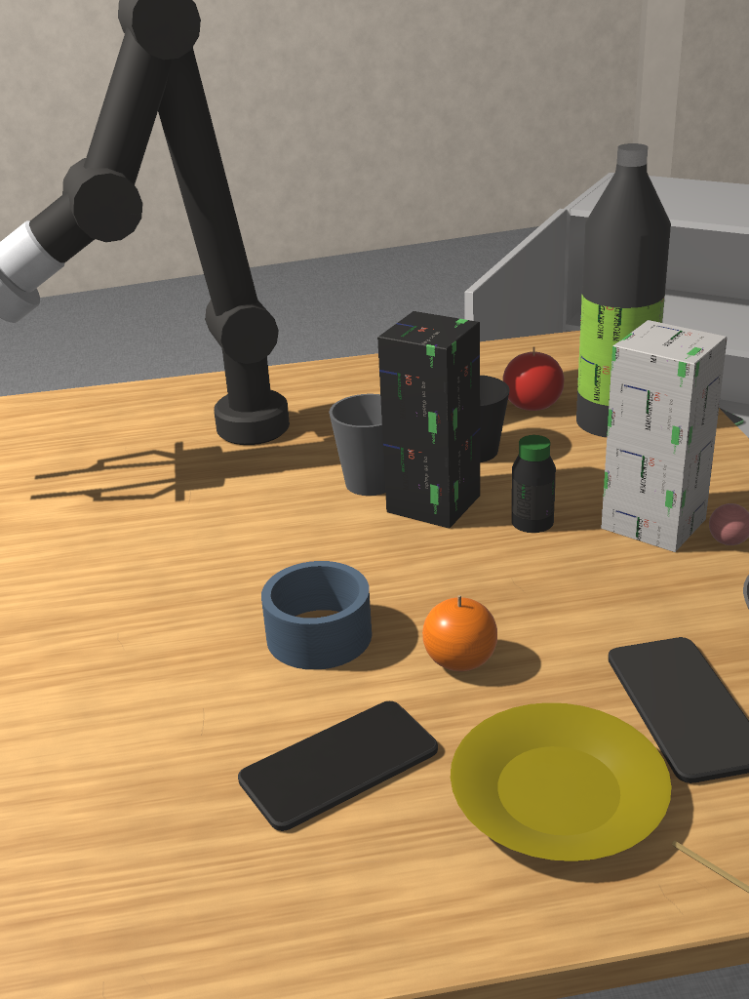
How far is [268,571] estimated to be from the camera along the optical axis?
1085 millimetres

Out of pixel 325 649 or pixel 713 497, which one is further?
pixel 713 497

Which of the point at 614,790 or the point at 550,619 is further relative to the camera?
the point at 550,619

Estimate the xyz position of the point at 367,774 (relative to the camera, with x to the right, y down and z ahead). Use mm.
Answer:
(-5, 202, 837)

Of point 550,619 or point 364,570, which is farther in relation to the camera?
point 364,570

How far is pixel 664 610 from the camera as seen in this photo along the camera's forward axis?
39.47 inches

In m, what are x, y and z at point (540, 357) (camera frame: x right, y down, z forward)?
(0.193, -0.164, 1.318)

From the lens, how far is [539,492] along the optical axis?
109.6 centimetres

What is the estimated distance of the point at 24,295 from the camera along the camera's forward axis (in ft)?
3.676

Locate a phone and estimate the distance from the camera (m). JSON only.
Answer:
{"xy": [335, 765], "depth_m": 0.846}

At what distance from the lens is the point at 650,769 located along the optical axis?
819mm

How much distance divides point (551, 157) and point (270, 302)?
54.53 inches

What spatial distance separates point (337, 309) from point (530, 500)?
3086 millimetres

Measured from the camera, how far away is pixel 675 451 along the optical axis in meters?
1.028

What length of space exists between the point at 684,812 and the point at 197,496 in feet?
2.038

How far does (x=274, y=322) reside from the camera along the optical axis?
4.097 ft

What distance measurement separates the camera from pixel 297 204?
175.79 inches

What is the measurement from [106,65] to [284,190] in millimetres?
790
